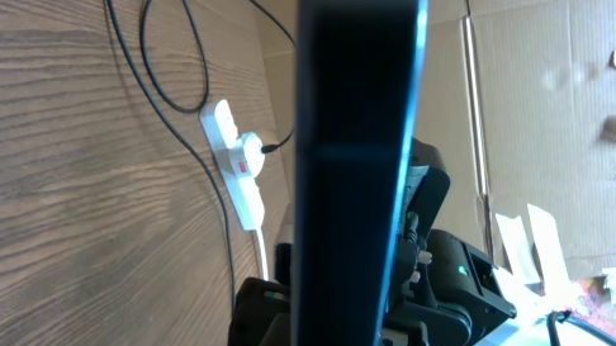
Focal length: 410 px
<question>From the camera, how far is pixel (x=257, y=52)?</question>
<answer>36.1 in</answer>
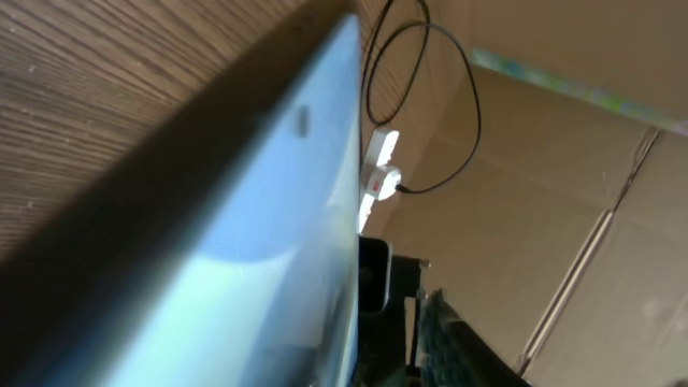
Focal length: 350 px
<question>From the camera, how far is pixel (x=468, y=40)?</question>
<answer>31.0 in</answer>
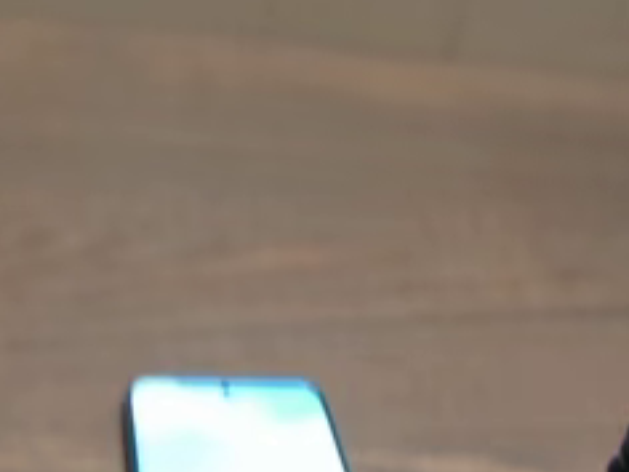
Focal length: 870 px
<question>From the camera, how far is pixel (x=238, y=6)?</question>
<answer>24.3 in</answer>
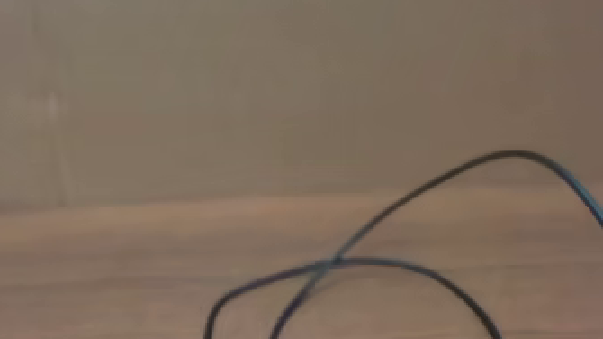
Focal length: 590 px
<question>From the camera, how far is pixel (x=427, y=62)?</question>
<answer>24.8 in</answer>
